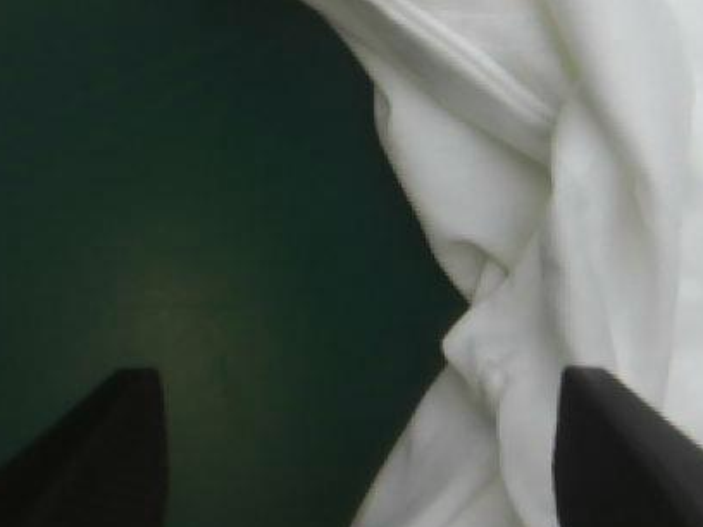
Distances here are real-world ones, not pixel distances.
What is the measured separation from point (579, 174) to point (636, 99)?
0.054 feet

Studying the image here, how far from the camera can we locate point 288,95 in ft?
0.704

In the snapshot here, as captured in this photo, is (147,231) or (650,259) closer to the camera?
(650,259)

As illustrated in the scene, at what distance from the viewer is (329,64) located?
0.211m

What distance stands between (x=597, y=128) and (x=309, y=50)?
3.39 inches

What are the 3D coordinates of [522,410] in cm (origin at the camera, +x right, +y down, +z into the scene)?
(3.3, 2.8, 16.7)

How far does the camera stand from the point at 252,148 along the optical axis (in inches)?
8.63

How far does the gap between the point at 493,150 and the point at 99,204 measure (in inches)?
4.28

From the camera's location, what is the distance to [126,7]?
218mm

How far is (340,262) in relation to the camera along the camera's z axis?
0.222 m

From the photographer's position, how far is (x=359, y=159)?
0.214 m

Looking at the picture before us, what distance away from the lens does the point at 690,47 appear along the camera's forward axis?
18.7cm

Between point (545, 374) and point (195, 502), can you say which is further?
point (195, 502)

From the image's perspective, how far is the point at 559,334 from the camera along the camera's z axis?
164mm

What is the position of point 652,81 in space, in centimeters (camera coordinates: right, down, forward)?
(5.4, -3.3, 15.2)

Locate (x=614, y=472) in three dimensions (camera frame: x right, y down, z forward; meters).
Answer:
(0.029, 0.023, 0.098)

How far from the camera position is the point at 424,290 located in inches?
8.61

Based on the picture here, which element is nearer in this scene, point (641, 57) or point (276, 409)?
point (641, 57)

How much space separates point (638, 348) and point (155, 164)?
5.11 inches

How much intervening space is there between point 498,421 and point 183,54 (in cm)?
12.1
